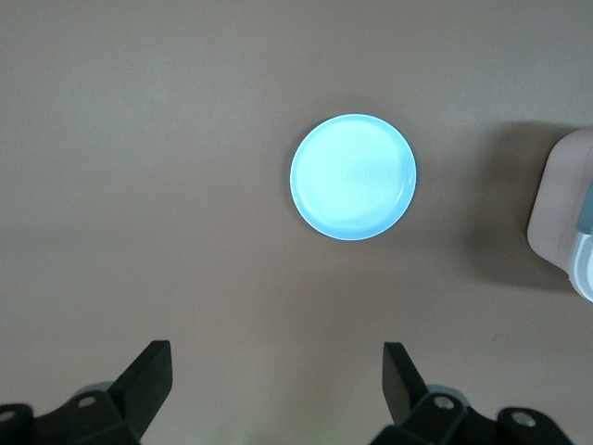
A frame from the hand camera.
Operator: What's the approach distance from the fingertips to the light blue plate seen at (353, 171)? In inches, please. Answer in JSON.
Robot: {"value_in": 15.2}
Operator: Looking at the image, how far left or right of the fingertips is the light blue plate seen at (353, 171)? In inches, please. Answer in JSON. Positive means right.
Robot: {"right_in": 3.6}
